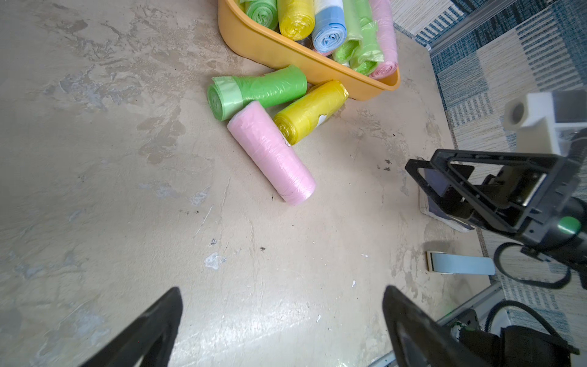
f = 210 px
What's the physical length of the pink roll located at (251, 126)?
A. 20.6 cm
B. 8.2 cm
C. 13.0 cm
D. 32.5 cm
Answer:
C. 13.0 cm
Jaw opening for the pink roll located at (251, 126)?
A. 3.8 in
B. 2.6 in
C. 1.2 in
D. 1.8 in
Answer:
D. 1.8 in
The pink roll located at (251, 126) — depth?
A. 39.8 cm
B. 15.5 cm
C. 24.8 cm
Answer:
C. 24.8 cm
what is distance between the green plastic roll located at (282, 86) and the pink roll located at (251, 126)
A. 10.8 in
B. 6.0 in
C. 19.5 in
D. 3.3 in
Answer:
D. 3.3 in
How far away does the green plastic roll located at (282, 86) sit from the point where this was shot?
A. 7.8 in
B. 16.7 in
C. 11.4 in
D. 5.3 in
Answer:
C. 11.4 in
